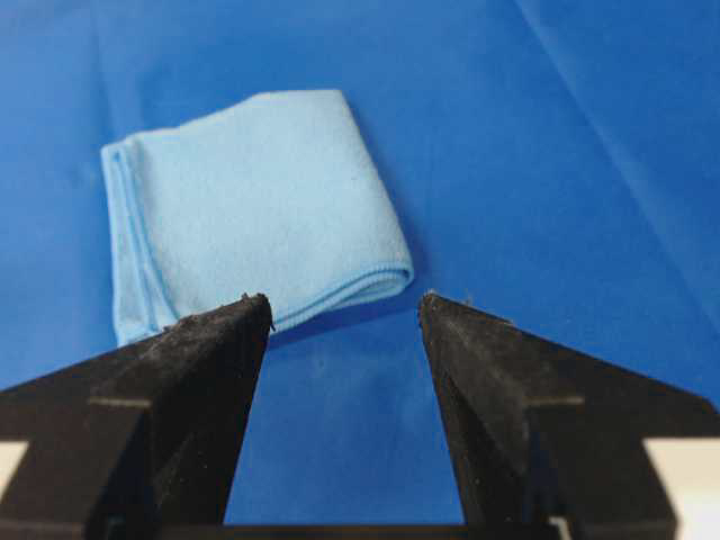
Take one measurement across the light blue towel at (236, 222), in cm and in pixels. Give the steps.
True size ≈ 14.9 cm
Edges: (113, 262), (378, 178)
Size in pixels = √((378 - 113)² + (262 - 178)²) = 278 px
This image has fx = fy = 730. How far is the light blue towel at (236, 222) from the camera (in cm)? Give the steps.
Distance from the camera = focal length × true size / size in pixels = 730 × 14.9 / 278 = 39.1 cm
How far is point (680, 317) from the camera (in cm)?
35.8
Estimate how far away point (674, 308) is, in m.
0.360
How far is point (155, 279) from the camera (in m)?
0.374
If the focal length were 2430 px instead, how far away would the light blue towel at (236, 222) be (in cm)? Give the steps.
Distance from the camera = focal length × true size / size in pixels = 2430 × 14.9 / 278 = 130.2 cm
